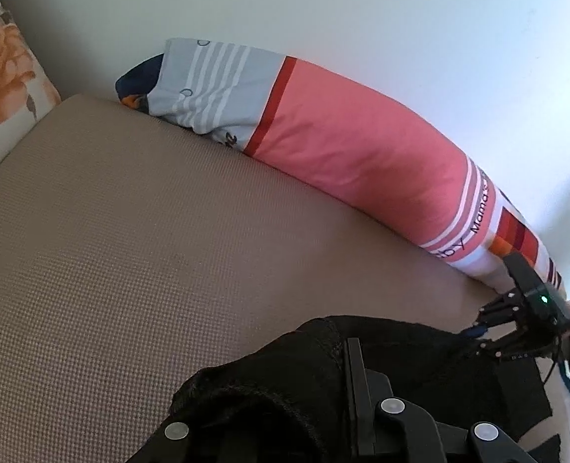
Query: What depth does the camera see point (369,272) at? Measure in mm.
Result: Point (369,272) is at a depth of 374 millimetres.
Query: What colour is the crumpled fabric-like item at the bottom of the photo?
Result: It is black.
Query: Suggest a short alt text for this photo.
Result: A striped roll rests on a brown textured surface, with dark material and a black mechanical part in front.
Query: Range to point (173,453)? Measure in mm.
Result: The photo places point (173,453) at a depth of 55 millimetres.
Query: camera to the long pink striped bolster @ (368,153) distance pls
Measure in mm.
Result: The long pink striped bolster @ (368,153) sits 385 millimetres from the camera.
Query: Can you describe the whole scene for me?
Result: A broad brown, textured surface fills much of the view, with a long striped roll lying diagonally along its far edge. Dark, crumpled material and round metal studs are in the foreground, and a black mechanical part reaches in from the right.
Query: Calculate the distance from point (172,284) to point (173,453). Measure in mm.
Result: A straight line from point (172,284) to point (173,453) would be 196 millimetres long.
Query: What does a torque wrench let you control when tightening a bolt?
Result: It lets you control how much turning force is applied to the bolt.
